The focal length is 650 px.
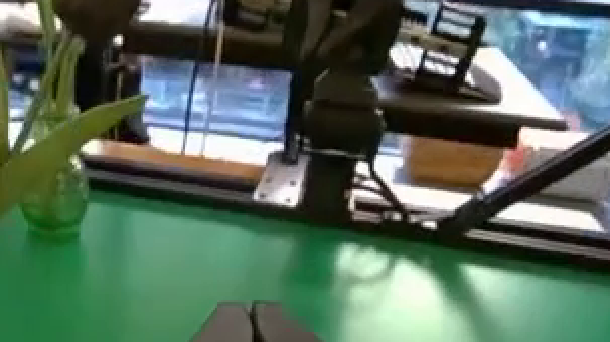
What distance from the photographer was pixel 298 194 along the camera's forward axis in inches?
31.37

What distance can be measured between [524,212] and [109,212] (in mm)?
530

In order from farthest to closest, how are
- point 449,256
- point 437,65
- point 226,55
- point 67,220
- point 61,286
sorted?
point 226,55 → point 449,256 → point 67,220 → point 61,286 → point 437,65

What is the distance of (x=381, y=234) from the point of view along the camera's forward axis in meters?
0.768

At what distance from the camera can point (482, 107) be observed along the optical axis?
43.94 inches

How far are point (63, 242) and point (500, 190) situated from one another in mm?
472

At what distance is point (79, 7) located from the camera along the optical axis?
28.0 centimetres

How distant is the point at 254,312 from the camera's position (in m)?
0.099

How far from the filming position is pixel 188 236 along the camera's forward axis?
0.698m

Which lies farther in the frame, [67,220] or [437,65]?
[67,220]

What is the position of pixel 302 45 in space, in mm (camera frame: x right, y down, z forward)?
(-4, -84, 449)

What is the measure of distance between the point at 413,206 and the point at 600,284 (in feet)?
0.695

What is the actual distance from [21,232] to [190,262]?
0.184 m

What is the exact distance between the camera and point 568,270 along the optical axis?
0.756m

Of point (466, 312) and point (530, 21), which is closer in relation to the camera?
point (466, 312)

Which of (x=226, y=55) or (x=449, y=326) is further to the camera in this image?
(x=226, y=55)

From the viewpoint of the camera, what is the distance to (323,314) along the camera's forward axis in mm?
596

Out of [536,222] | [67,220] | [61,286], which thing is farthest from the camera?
[536,222]

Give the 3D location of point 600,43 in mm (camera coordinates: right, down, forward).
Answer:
(1440, -625, 3582)

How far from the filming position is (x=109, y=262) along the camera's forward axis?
619 mm

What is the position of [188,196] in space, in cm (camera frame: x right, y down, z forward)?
(-14.1, 3.0, 77.3)

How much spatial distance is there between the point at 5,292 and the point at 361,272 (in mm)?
350

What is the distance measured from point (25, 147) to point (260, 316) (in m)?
0.214
